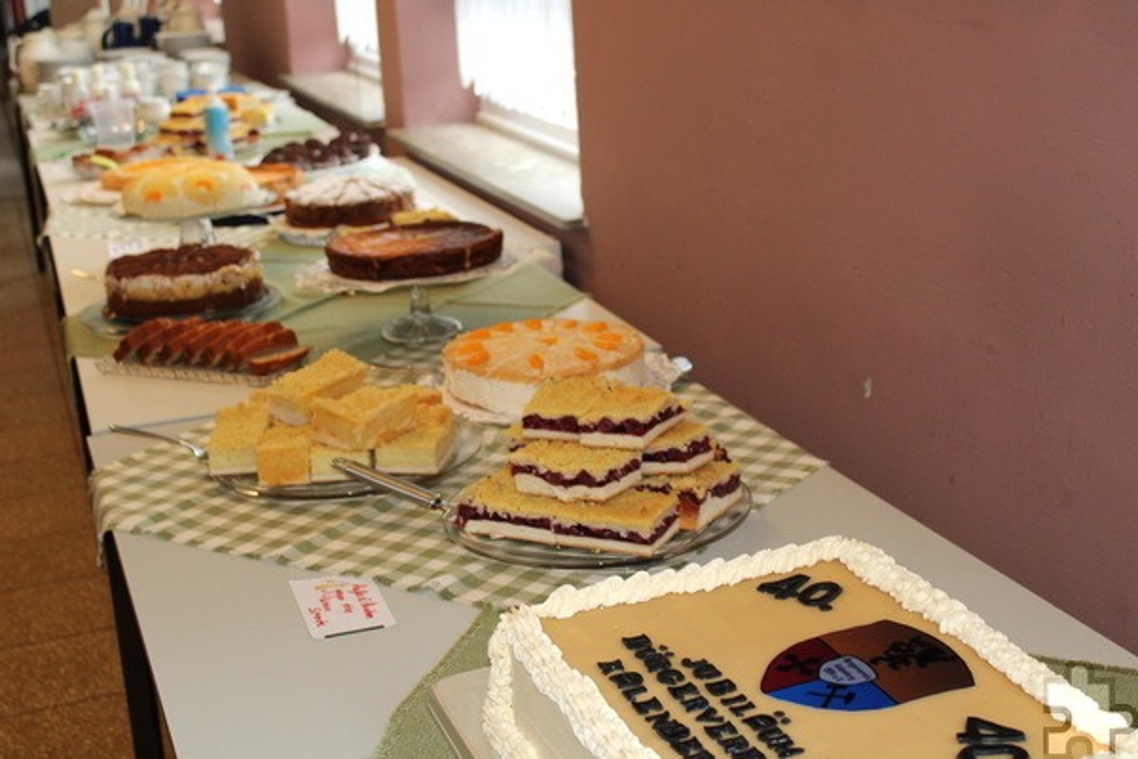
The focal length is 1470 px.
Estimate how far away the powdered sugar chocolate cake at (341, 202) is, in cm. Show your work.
Edges: (284, 202), (414, 202)
Real size ~ 24.6 cm
Size in the image = 414 - 284 = 130 px
Distance = focal length * real size / size in the image = 1470 * 24.6 / 130 = 278.2 cm
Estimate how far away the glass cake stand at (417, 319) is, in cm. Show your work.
Edges: (411, 287), (460, 332)
Real size ~ 10.1 cm
Size in the image = sqrt((460 - 411)**2 + (332 - 287)**2) = 67 px
Distance = focal length * real size / size in the image = 1470 * 10.1 / 67 = 221.6 cm
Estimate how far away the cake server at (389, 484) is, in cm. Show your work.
Edges: (333, 462), (445, 505)
Real size ~ 12.8 cm
Size in the image = sqrt((445 - 333)**2 + (505 - 462)**2) = 120 px
Distance = focal length * real size / size in the image = 1470 * 12.8 / 120 = 156.8 cm
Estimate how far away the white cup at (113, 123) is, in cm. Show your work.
Edges: (113, 98), (113, 149)
Real size ~ 13.3 cm
Size in the image = 149 - 98 = 51 px
Distance = focal length * real size / size in the image = 1470 * 13.3 / 51 = 383.4 cm
